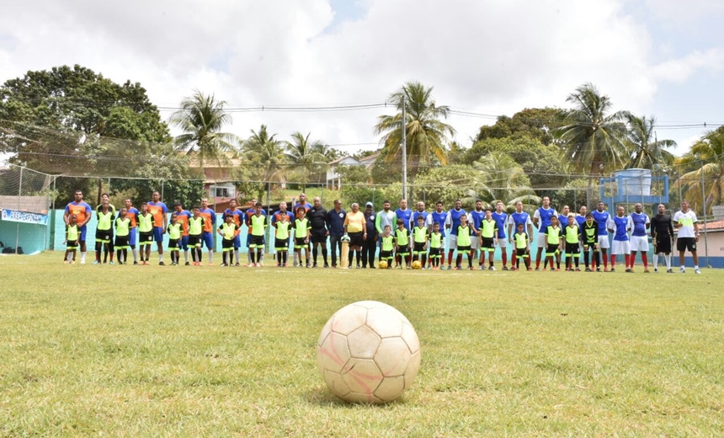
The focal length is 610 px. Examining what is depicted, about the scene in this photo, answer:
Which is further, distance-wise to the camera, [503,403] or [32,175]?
[32,175]

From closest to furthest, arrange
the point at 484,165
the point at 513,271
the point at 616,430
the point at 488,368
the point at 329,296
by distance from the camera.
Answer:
the point at 616,430
the point at 488,368
the point at 329,296
the point at 513,271
the point at 484,165

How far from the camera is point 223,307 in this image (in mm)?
7215

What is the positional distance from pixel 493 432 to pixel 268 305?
4.95m

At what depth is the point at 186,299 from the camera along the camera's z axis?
798 cm

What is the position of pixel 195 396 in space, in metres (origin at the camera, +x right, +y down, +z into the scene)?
(-0.94, 1.00, 3.46)

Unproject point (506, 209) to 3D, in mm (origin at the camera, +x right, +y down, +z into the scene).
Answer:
(8801, -590, 37250)

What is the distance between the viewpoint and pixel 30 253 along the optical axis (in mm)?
26719

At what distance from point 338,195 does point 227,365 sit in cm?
2712

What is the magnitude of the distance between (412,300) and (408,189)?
23883mm

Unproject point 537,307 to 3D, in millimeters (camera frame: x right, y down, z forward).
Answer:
(2217, 1122, 7719)

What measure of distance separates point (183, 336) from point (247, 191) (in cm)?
2656

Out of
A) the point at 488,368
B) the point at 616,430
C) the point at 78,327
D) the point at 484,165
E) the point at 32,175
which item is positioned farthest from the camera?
the point at 484,165

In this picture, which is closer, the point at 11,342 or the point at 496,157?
the point at 11,342

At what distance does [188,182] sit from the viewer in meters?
29.7

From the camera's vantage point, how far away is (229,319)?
6297mm

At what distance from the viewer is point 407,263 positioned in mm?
19672

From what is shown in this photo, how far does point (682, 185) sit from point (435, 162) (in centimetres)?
1911

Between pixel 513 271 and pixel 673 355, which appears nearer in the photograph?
pixel 673 355

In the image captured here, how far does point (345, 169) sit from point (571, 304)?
47.2m

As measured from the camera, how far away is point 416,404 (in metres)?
3.39

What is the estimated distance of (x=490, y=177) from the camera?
140 feet

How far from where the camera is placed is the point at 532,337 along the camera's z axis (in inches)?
217
